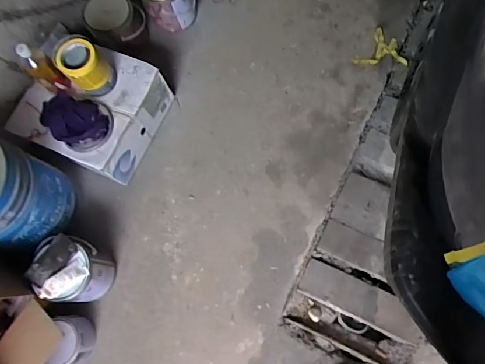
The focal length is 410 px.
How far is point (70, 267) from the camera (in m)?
0.978
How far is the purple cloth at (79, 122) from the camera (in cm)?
111.6
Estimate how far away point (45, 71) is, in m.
1.055
